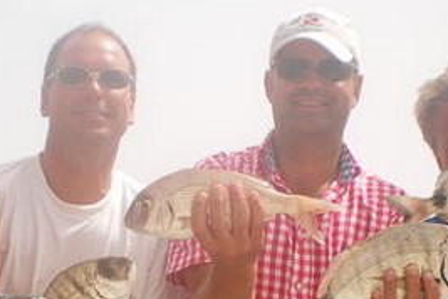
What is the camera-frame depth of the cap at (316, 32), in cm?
206.0
